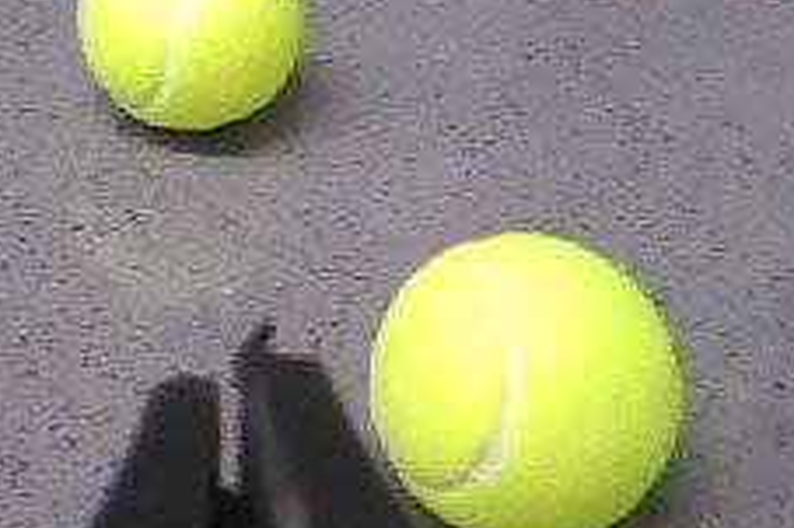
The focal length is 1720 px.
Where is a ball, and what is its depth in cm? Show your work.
Position in the image: (526, 389)
Opposite edges: (372, 388), (683, 388)
Apparent span = 683 − 372 = 311 px
Physical span ≈ 6.6 cm
Distance = focal length × physical span / apparent span = 1720 × 6.6 / 311 = 36.5 cm
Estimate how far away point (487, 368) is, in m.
0.36
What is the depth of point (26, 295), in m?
0.45
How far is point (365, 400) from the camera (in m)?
0.42
